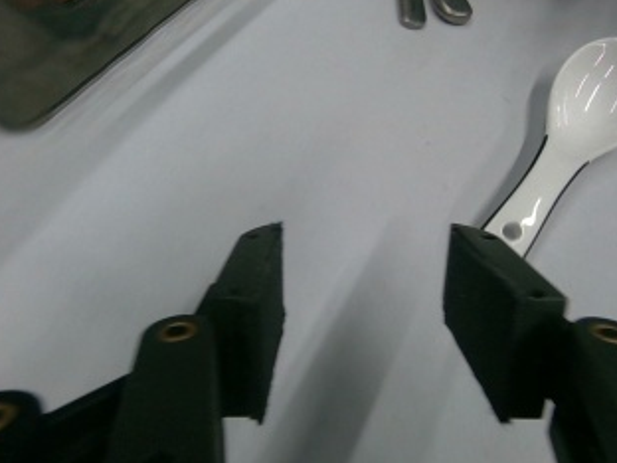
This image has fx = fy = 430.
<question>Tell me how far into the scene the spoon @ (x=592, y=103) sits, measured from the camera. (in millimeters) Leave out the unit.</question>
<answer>176</answer>
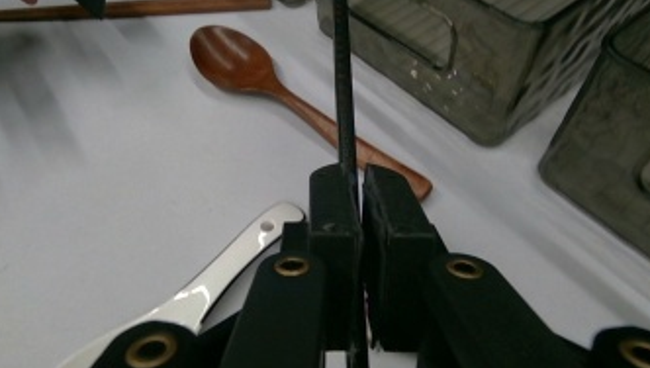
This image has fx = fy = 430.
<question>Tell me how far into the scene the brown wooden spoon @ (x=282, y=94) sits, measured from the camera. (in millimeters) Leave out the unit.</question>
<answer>244</answer>
